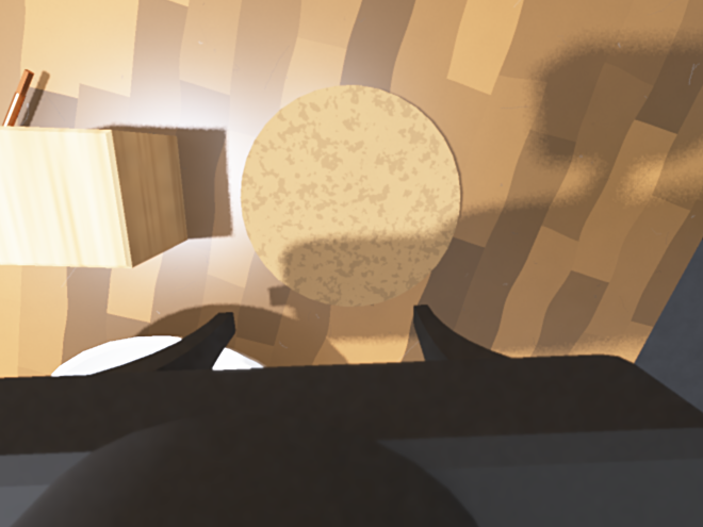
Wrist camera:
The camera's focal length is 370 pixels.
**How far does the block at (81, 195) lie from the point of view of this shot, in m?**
0.121m.

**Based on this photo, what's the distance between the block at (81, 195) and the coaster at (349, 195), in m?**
0.095m.

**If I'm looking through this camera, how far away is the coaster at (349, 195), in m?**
0.160m.

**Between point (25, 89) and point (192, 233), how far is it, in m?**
0.082m.

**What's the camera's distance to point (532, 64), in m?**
0.147m.

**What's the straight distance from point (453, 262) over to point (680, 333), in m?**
1.324m.

